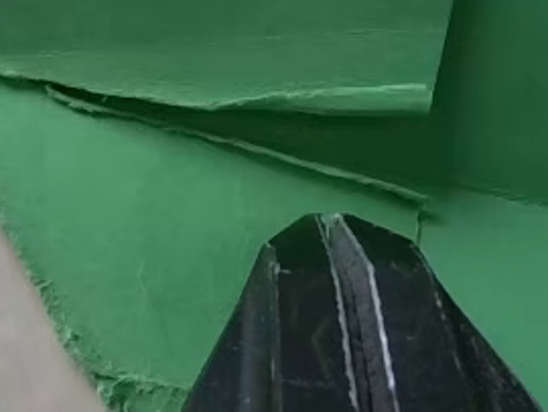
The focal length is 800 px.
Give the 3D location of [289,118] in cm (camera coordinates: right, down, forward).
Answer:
(0.2, -1.2, 10.7)

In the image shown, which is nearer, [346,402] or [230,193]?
[346,402]

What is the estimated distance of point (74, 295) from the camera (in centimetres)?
9.5

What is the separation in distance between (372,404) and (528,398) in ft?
0.046

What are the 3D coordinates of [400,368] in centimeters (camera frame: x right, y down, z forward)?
(1.0, 1.3, 6.4)

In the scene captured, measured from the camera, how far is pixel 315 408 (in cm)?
6.2

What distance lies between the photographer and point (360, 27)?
106mm

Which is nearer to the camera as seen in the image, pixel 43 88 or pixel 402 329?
pixel 402 329

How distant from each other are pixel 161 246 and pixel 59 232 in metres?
0.012

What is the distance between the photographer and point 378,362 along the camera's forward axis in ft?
0.213

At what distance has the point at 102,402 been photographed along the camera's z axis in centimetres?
9.2

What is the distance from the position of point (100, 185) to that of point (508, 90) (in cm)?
5.7

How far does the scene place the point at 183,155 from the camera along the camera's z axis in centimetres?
10.5

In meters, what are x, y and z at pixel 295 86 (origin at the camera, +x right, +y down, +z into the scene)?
(0.003, -0.016, 0.106)

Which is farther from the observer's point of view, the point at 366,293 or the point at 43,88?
the point at 43,88

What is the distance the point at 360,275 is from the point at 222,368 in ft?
0.051

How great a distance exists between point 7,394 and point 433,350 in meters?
0.051

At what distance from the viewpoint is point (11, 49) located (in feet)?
0.343

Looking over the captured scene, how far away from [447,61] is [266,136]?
0.026 meters

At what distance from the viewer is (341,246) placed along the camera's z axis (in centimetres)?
8.4

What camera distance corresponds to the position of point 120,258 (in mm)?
97
